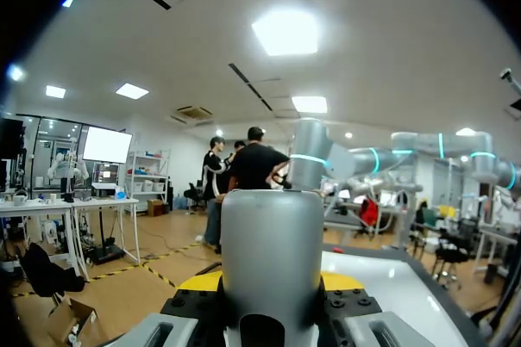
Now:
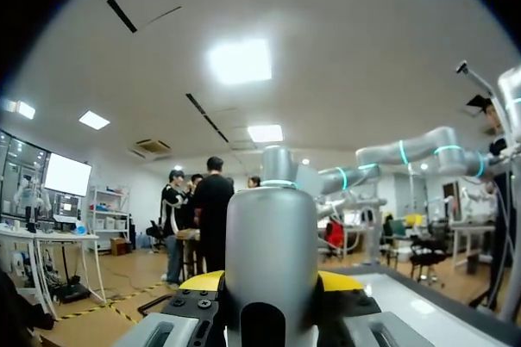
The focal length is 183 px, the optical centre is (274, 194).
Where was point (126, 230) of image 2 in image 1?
[164, 192]
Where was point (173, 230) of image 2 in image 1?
[214, 193]
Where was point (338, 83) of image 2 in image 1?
[384, 62]
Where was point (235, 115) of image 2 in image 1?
[280, 85]
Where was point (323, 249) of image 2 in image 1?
[354, 226]
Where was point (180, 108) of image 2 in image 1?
[222, 77]
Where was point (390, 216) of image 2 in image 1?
[425, 203]
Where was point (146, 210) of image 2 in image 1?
[185, 172]
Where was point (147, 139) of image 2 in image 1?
[188, 106]
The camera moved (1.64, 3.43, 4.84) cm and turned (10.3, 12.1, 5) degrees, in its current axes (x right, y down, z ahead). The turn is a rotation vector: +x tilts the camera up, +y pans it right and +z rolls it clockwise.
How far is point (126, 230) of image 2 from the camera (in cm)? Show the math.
In image 1: (164, 192)
Lens distortion: too large to triangulate
Depth ≈ 340.7 cm
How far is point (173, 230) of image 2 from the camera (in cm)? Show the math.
In image 1: (214, 193)
Lens distortion: too large to triangulate
Depth ≈ 221.4 cm
